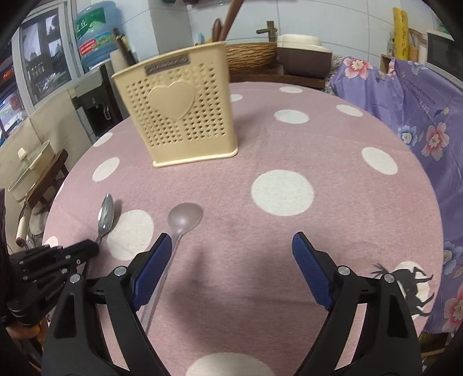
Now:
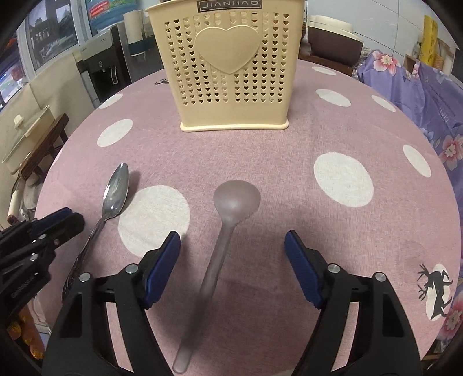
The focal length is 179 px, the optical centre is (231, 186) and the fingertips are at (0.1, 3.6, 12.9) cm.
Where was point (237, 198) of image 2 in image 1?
[184, 216]
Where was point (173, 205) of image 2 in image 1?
[143, 223]
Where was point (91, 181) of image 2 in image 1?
[88, 209]
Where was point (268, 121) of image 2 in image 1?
[218, 152]
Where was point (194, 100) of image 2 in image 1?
[159, 142]
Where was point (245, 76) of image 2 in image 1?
[190, 119]
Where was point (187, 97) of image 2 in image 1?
[153, 140]
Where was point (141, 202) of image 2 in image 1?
[123, 222]
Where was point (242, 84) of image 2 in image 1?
[190, 126]
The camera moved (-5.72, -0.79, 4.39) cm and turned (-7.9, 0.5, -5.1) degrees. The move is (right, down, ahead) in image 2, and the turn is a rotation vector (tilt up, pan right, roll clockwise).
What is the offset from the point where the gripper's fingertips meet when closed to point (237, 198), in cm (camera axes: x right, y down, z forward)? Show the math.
Same point in image 1: (184, 216)
Lens distortion: small
With the camera's turn undone = (184, 216) rotated by (7.9, -0.5, 5.1) degrees = (182, 187)
Shift in x = 182 - 237 = -55 px
Pixels from centre = 182 - 231 = -49 px
Depth = (focal length × move right - pixels from centre × move ahead) / shift = (179 × (-5.72) - (-49) × 4.39) / (-55) = (-1023.88 - (-215.11)) / (-55) = -808.77 / (-55) = 14.7 cm
Right of the camera = (x - centre x) × depth / focal length = (237 - 231) × 14.7 / 179 = 0.5 cm
Down from the camera = (y - centre y) × depth / focal length = (198 - 186) × 14.7 / 179 = 1.0 cm
From the fingertips = (right, down, depth) - fingertips = (0.5, 1.0, 14.7) - (0.1, 3.6, 12.9) = (0.4, -2.6, 1.8) cm
Between the fingers? no
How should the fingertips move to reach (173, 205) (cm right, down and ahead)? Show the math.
Same point in image 1: (143, 223)
Lens distortion: too large to triangulate
Depth by eye ≈ 14.5 cm
Right of the camera ≈ -5.0 cm
Down from the camera ≈ 1.6 cm
From the fingertips = (right, down, depth) - fingertips = (-5.0, 1.6, 14.5) - (0.1, 3.6, 12.9) = (-5.1, -2.0, 1.6) cm
Between the fingers? no
